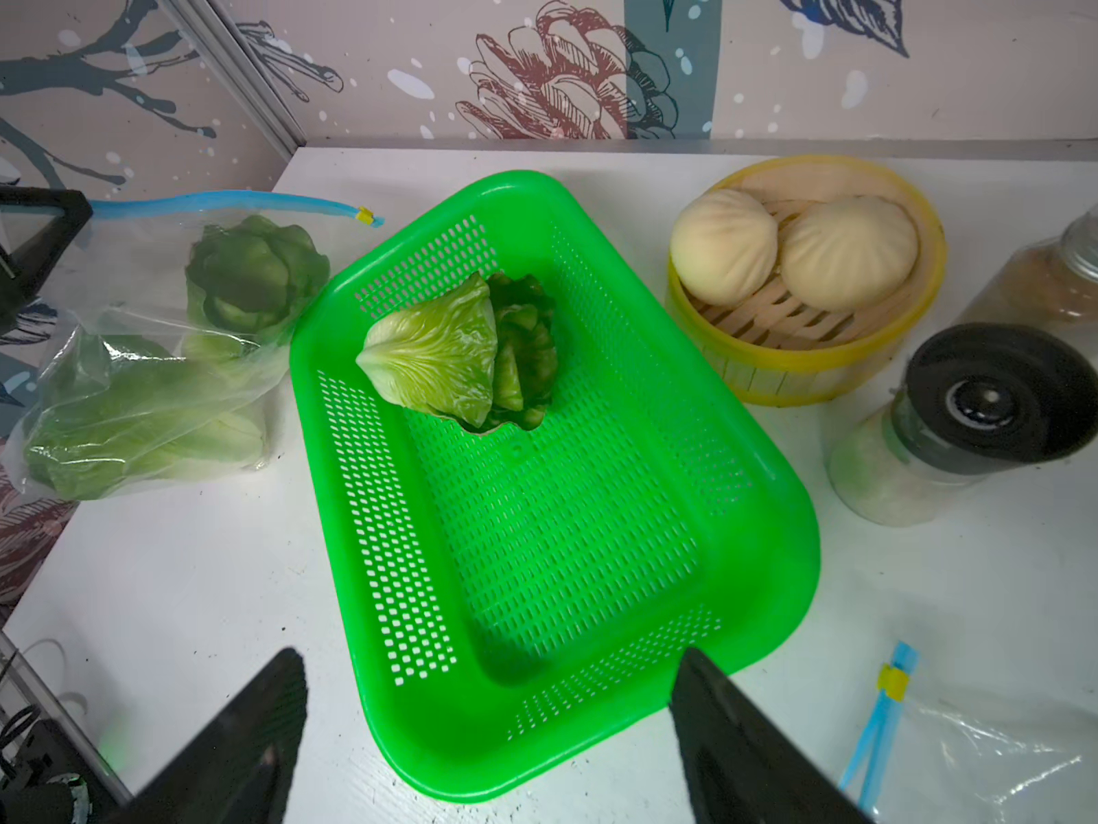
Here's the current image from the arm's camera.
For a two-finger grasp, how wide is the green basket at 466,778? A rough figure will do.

267 millimeters

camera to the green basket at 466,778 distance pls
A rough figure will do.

237 millimeters

